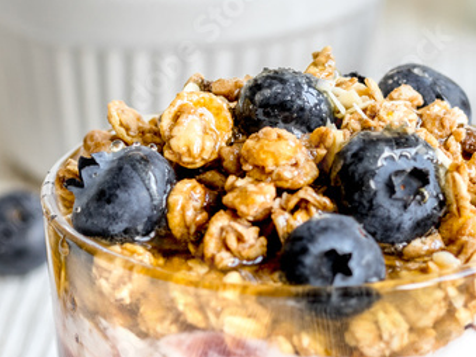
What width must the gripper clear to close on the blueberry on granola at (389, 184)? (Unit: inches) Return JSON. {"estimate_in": 0.7}
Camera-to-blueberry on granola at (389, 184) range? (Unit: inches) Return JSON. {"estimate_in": 12.7}
